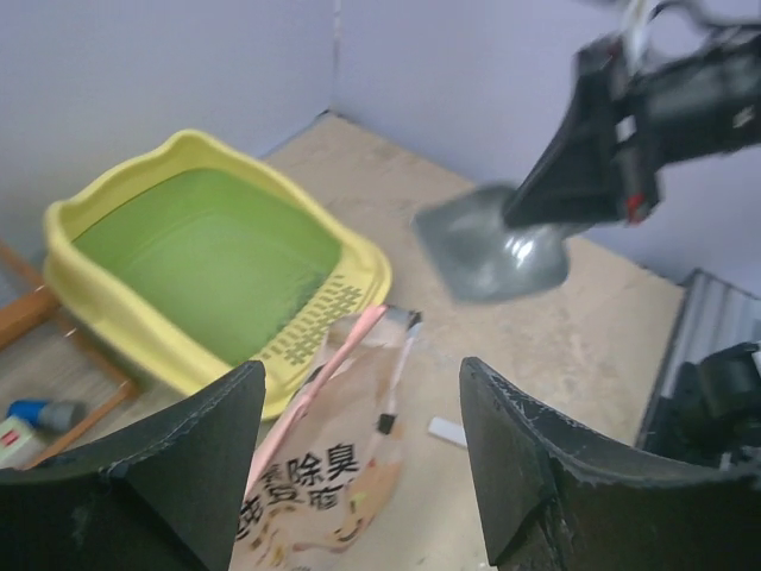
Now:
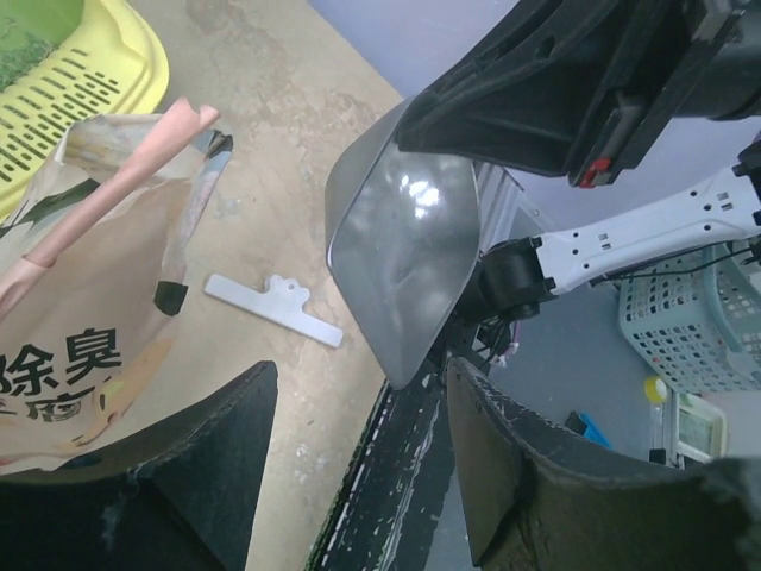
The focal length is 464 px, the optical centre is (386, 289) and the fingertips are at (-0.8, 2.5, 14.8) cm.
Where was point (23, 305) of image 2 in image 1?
[303, 422]
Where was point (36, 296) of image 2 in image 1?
[311, 420]
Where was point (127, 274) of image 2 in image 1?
[358, 407]
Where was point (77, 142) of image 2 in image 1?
[333, 333]
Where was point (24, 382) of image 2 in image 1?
[307, 476]
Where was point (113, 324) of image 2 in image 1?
[352, 441]
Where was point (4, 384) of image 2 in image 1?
[297, 477]
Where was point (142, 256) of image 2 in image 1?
[367, 396]
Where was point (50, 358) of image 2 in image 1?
[319, 462]
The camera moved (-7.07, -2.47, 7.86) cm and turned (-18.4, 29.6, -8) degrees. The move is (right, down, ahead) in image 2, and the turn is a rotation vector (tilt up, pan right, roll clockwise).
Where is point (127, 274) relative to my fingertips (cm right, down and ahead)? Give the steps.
Match in image 1: (358, 407)
Lens distortion: small
Without the rotation = (358, 407) rotated by (18.4, -29.6, 8) degrees = (79, 235)
Parallax in x = 79 − 127 = -48 px
Pixels from centre = 79 − 386 = -307 px
Depth = (focal length × move right − pixels from centre × move ahead) ÷ parallax = (464 × (-7.07) − (-307) × 7.86) ÷ (-48) = (-3280.48 − (-2413.02)) ÷ (-48) = -867.46 ÷ (-48) = 18.1 cm
Right of the camera = (x − centre x) × depth ÷ focal length = (127 − 386) × 18.1 ÷ 464 = -10.1 cm
Down from the camera = (y − centre y) × depth ÷ focal length = (274 − 289) × 18.1 ÷ 464 = -0.6 cm
Offset = (right, down, depth) − fingertips = (-10.1, -0.6, 18.1) − (-0.8, 2.5, 14.8) = (-9.3, -3.1, 3.3) cm
Between the fingers? no
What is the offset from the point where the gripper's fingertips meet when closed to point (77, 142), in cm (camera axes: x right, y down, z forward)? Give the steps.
Match in image 1: (333, 333)
Lens distortion: small, but the parallax is too slight for a reliable depth
Depth ≈ 21.2 cm
Right of the camera ≈ -14.3 cm
Down from the camera ≈ -6.8 cm
Offset = (right, down, depth) − fingertips = (-14.3, -6.8, 21.2) − (-0.8, 2.5, 14.8) = (-13.5, -9.3, 6.4) cm
Between the fingers? no
